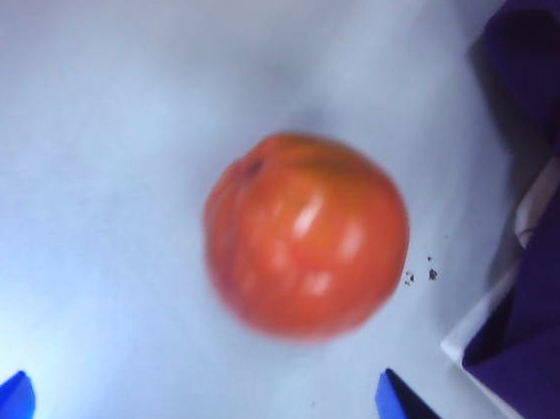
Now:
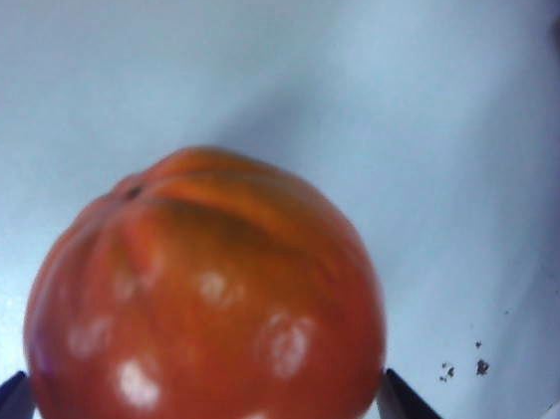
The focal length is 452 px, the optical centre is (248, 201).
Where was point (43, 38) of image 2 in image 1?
[136, 52]
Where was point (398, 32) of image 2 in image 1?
[370, 53]
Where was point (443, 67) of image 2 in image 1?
[400, 75]
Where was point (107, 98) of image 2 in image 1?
[179, 93]
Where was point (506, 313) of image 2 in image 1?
[446, 237]
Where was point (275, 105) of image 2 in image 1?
[293, 99]
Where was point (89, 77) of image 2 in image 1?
[167, 79]
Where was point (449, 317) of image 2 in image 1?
[410, 241]
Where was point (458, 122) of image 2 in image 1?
[411, 111]
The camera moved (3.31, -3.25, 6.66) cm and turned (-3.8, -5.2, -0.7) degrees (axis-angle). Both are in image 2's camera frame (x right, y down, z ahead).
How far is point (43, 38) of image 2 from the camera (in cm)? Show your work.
In image 1: (136, 52)
Lens distortion: small
Without the rotation = (136, 52) rotated by (3.8, 5.2, 0.7) degrees = (179, 20)
Parallax in x = 179 - 43 = 136 px
Pixels from centre = 179 - 248 = -69 px
Depth = (focal length * move right - pixels from centre * move ahead) / parallax = (452 * 3.31 - (-69) * 6.66) / 136 = (1496.12 - (-459.54)) / 136 = 1955.66 / 136 = 14.4 cm
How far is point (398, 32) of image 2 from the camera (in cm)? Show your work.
In image 1: (370, 53)
Lens distortion: small
Without the rotation = (370, 53) rotated by (3.8, 5.2, 0.7) degrees = (421, 16)
Parallax in x = 421 - 398 = 23 px
Pixels from centre = 421 - 248 = 173 px
Depth = (focal length * move right - pixels from centre * move ahead) / parallax = (452 * 3.31 - 173 * 6.66) / 23 = (1496.12 - 1152.18) / 23 = 343.94 / 23 = 15.0 cm
